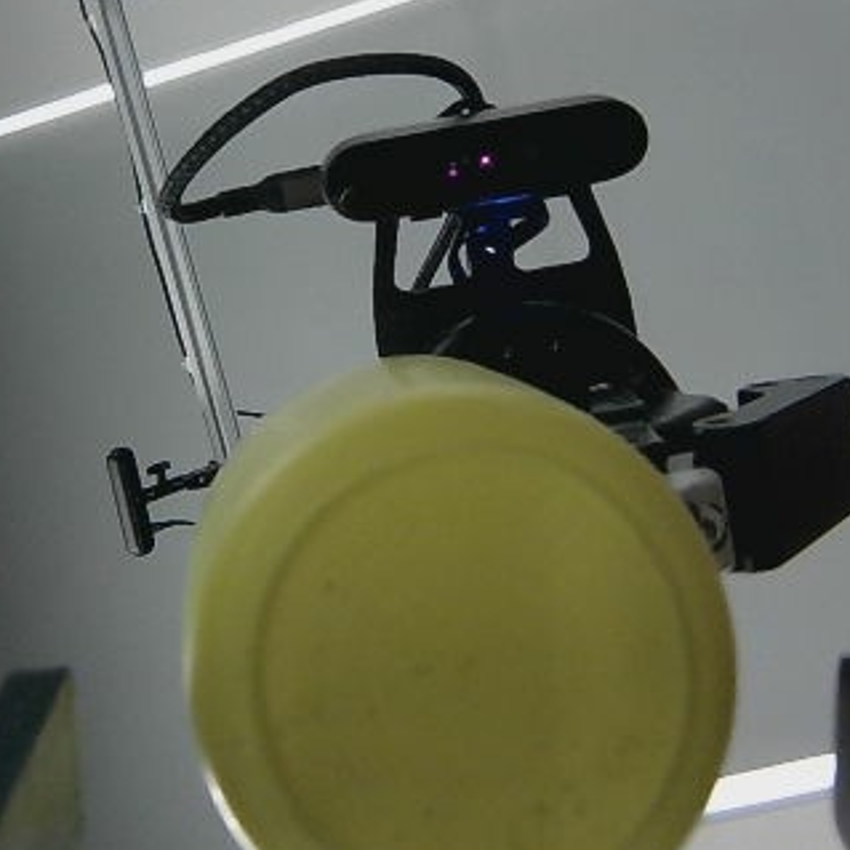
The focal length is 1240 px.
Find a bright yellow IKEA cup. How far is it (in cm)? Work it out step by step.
Location: (462, 664)
Edges: (187, 620), (728, 620)
Size in the image = 728 - 187 = 541 px
Real size ≈ 6.8 cm
Depth = focal length × real size / size in the image = 1240 × 6.8 / 541 = 15.6 cm
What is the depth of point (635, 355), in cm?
32.0
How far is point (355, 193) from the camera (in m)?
0.345
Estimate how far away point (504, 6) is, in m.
2.452
